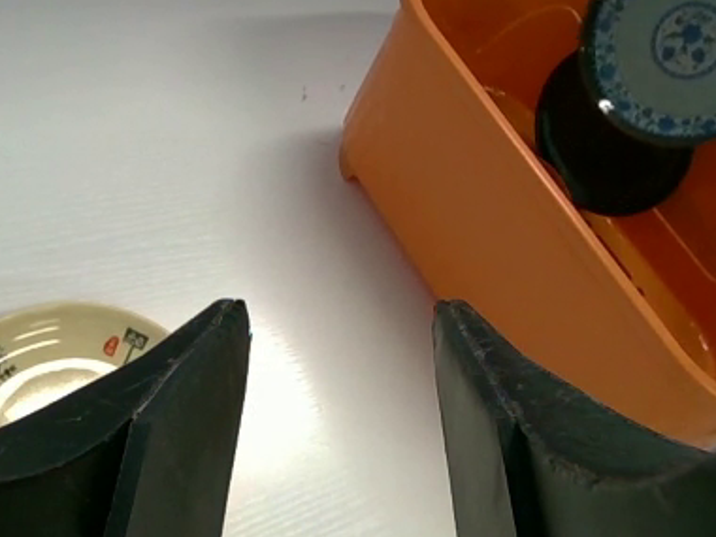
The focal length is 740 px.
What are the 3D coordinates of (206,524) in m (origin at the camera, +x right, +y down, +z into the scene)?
(-0.023, 0.039, 0.116)

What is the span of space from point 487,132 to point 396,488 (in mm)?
222

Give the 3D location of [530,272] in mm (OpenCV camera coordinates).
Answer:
(106, 2, 453)

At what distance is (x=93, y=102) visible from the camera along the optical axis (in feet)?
1.688

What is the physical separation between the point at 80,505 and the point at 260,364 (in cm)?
39.7

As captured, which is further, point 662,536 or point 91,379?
point 91,379

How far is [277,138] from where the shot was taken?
0.576 metres

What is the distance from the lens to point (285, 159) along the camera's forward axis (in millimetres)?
566

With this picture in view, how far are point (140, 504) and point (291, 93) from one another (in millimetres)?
557

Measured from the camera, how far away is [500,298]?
48.5 cm

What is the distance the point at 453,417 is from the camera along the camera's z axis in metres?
0.121

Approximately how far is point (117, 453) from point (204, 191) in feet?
1.480

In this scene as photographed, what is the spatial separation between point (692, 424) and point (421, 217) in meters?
0.219

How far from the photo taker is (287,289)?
500 millimetres

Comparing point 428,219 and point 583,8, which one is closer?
point 428,219

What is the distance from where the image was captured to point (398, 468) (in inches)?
18.18

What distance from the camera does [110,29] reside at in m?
0.561

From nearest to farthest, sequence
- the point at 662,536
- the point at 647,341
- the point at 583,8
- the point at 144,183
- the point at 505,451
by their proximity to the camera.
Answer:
the point at 662,536
the point at 505,451
the point at 647,341
the point at 144,183
the point at 583,8

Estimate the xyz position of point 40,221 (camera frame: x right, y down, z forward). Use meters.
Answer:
(-0.193, -0.029, 0.447)

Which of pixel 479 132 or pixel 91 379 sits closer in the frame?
pixel 91 379

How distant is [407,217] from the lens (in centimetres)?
53.6

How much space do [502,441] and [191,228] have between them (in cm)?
43.3

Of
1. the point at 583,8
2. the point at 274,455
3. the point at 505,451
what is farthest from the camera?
the point at 583,8
